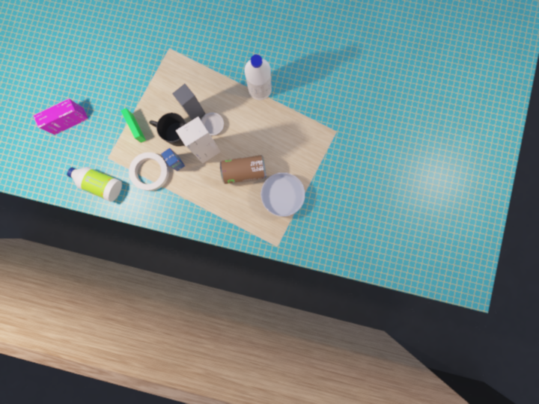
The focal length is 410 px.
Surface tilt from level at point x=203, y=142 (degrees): 90°
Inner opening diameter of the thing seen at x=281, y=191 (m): 0.119 meters
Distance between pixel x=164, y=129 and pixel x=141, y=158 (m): 0.106 meters
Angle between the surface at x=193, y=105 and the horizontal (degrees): 90°
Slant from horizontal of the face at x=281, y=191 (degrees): 0°
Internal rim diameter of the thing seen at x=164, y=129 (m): 0.079 meters
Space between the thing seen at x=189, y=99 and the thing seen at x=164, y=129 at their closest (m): 0.016 meters
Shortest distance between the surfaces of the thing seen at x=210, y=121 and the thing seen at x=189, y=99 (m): 0.008 meters
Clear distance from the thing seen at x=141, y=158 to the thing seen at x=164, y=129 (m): 0.045 meters
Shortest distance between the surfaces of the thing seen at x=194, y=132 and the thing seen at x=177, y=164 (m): 0.046 meters
